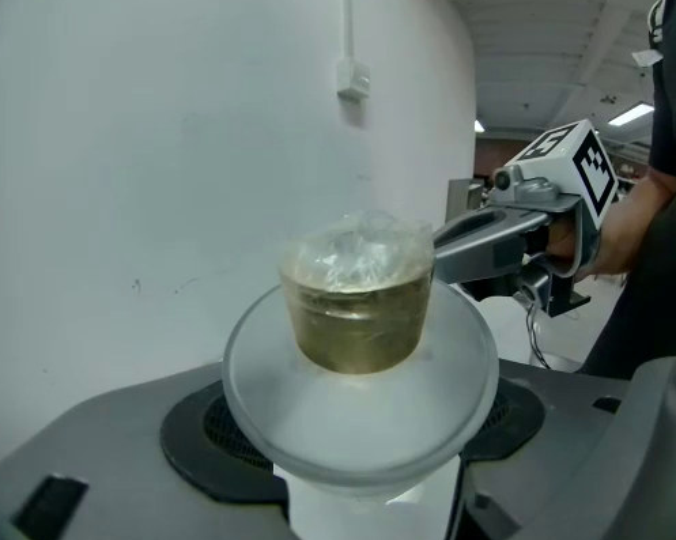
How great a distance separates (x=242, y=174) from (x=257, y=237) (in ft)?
0.413

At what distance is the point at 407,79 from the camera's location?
1.883 feet

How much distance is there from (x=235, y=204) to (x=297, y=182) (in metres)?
0.144

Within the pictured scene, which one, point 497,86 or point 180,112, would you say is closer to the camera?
point 180,112

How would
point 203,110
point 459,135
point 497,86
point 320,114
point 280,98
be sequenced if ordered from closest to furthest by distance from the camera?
point 203,110
point 280,98
point 320,114
point 459,135
point 497,86

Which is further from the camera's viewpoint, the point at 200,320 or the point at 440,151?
the point at 440,151

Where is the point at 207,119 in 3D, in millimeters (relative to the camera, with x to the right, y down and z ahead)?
(-220, -242, 257)

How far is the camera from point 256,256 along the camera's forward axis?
412mm

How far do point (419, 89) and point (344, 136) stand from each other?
56.4 centimetres

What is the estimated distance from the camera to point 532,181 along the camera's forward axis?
119 millimetres

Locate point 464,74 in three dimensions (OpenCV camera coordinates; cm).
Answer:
(97.3, -152.3, 102.0)

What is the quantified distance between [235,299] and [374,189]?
515 mm

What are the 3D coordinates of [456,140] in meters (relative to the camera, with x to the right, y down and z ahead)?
(0.813, -0.888, 1.125)

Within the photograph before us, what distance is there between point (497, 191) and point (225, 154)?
399mm

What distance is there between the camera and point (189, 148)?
0.848 feet

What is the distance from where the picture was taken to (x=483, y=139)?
3.831 m

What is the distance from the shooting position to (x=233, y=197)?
340 millimetres

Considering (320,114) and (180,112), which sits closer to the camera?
(180,112)

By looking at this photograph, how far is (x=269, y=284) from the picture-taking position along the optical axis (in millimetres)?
457

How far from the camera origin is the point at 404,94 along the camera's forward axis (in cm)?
59.0

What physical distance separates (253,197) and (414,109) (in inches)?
29.89

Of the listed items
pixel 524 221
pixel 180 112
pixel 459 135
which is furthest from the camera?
pixel 459 135

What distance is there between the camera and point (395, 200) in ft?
2.431
